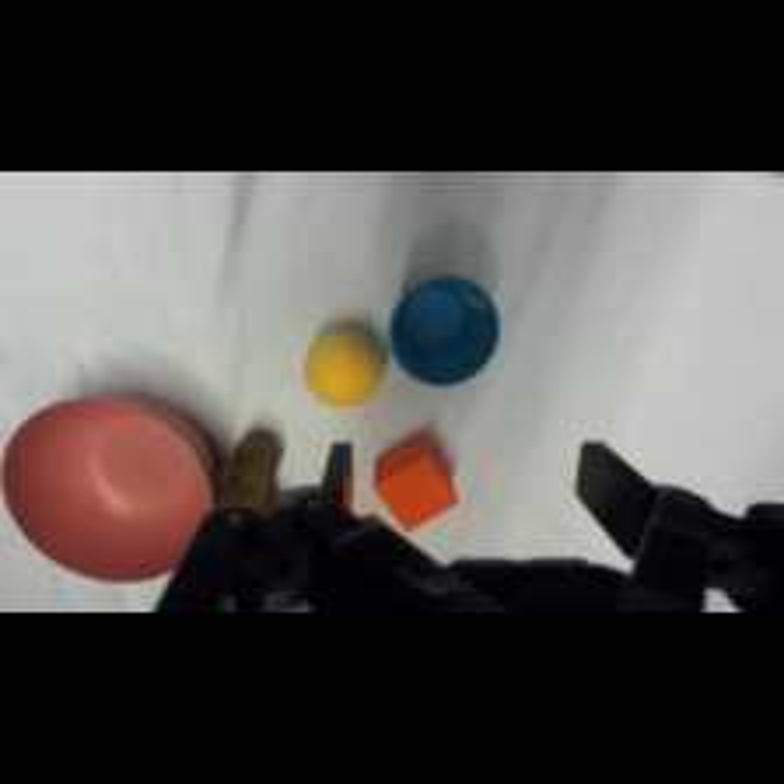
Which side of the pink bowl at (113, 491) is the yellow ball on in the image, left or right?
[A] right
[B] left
[A] right
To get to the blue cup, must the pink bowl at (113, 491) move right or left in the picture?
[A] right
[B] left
[A] right
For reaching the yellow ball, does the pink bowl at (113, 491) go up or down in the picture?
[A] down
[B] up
[B] up
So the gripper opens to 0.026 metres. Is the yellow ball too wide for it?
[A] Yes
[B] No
[A] Yes
